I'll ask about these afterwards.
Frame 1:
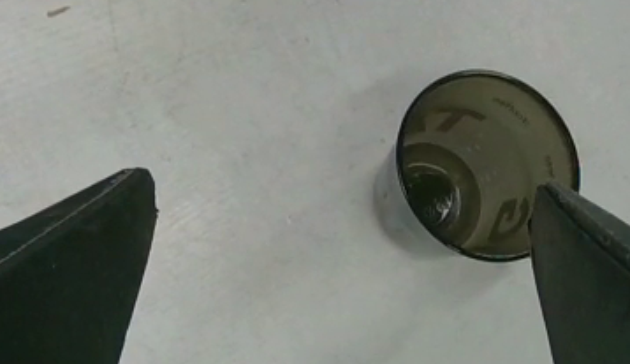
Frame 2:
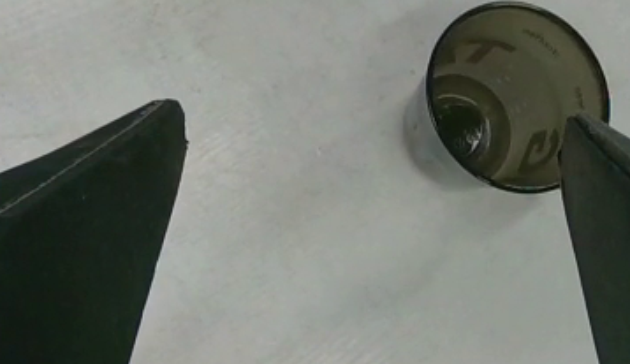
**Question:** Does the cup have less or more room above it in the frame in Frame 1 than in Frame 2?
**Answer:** More.

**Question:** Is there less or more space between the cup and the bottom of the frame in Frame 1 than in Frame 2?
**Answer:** Less.

